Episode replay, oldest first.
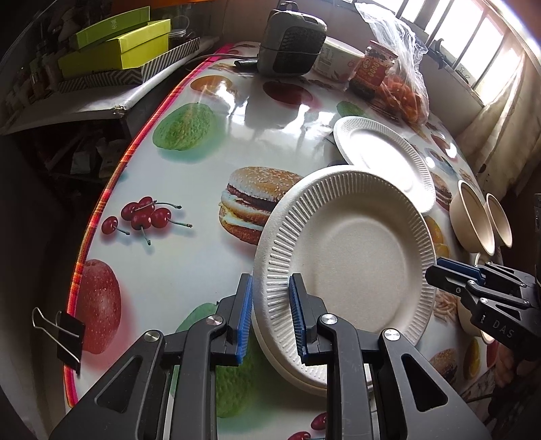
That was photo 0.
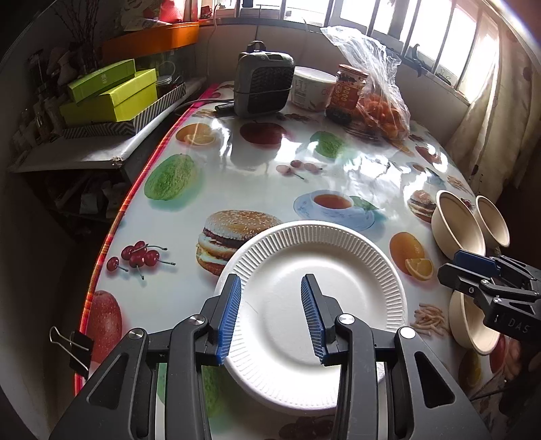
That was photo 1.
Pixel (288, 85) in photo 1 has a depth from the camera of 0.333m.
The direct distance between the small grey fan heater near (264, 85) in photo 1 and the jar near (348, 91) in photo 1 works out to 0.179m.
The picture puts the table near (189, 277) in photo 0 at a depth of 0.144m.
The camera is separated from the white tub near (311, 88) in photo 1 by 0.375m.
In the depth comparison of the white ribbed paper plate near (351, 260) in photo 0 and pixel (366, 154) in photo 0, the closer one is the white ribbed paper plate near (351, 260) in photo 0.
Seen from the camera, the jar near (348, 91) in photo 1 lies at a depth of 0.340m.
